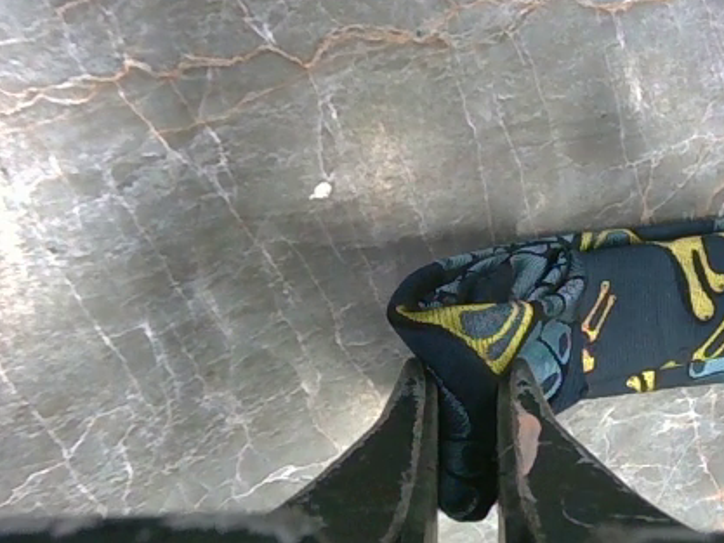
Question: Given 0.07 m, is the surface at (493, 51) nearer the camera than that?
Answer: No.

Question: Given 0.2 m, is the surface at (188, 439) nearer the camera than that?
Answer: Yes.

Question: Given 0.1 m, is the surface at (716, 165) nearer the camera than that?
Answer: No.

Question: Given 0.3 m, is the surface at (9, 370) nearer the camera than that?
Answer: Yes.

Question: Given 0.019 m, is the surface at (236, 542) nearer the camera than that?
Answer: No.

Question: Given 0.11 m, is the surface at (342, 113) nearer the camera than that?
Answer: No.

